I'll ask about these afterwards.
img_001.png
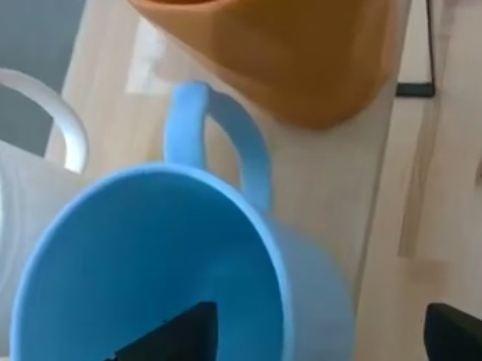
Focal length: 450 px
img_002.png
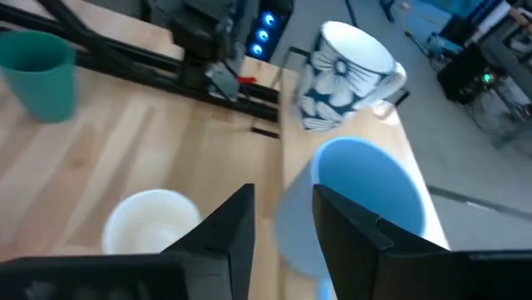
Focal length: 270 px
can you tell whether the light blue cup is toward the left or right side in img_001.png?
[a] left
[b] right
[a]
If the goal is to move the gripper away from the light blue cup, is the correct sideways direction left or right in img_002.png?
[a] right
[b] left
[b]
